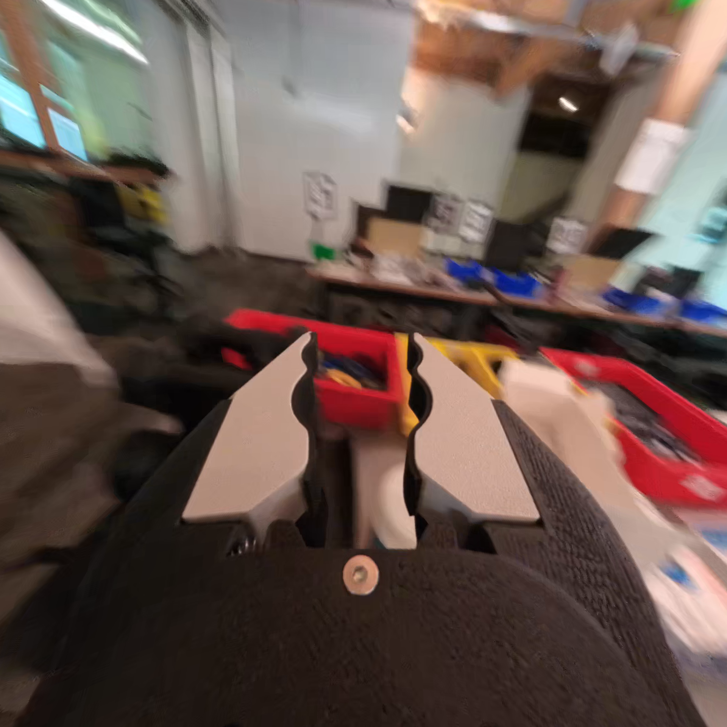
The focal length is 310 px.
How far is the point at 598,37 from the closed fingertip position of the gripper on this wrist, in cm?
523.5

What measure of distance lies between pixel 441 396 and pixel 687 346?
10.851 ft

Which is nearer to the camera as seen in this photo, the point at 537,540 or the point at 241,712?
the point at 241,712

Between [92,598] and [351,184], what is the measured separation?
494.2 cm

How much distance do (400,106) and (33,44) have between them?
3.414 meters

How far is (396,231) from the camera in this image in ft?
6.192

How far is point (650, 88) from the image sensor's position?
4497mm

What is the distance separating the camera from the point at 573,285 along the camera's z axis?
6.688 feet

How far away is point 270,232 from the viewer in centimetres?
464.2

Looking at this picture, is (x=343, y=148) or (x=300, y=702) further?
(x=343, y=148)

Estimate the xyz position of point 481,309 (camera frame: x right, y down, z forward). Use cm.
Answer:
(91.8, -42.4, 238.0)

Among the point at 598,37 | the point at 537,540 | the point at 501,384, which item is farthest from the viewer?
the point at 598,37

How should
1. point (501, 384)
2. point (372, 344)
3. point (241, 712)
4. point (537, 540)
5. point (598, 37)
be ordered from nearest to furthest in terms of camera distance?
1. point (241, 712)
2. point (537, 540)
3. point (501, 384)
4. point (372, 344)
5. point (598, 37)

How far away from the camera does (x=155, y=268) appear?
7.911 ft

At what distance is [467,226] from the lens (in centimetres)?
268.6

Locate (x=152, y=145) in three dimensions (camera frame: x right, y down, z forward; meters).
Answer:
(-2.546, -2.619, 3.672)

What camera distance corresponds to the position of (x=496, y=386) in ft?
2.189

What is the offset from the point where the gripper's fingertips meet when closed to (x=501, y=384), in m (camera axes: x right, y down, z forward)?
(0.209, 0.045, 0.309)

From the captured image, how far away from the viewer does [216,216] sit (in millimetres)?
4389

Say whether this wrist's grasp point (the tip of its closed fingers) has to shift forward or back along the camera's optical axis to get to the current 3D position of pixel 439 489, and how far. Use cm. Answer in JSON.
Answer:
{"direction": "back", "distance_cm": 8.6}

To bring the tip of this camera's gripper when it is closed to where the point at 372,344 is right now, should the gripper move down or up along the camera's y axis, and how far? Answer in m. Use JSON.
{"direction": "up", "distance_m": 0.036}

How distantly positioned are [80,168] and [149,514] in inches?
96.91

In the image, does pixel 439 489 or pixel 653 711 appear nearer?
pixel 653 711

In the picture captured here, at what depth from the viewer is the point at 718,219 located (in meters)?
4.365

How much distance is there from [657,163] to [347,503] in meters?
3.540

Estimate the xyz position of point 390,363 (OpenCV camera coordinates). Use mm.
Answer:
(66, 0, 756)

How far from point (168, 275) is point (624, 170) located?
4515 mm
